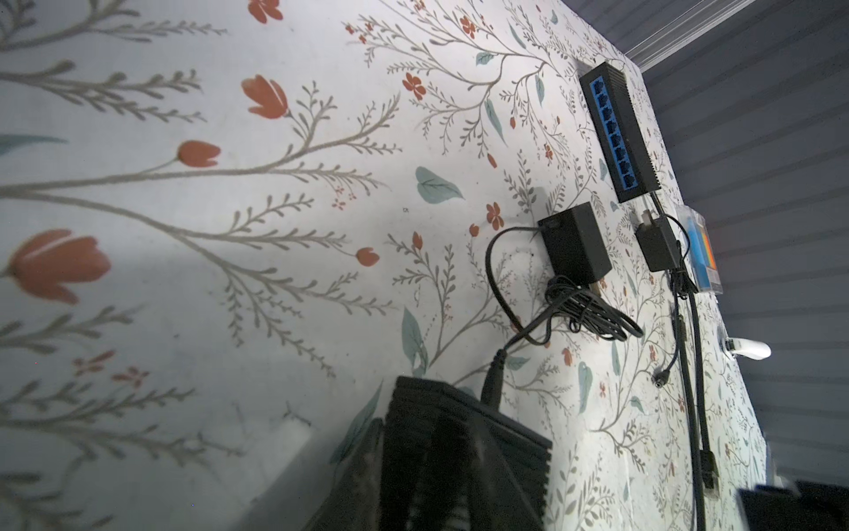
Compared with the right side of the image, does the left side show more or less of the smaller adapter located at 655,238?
less

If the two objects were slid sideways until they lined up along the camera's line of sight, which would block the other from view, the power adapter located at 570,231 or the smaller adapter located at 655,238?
the power adapter

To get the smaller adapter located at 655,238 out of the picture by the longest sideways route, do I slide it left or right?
left

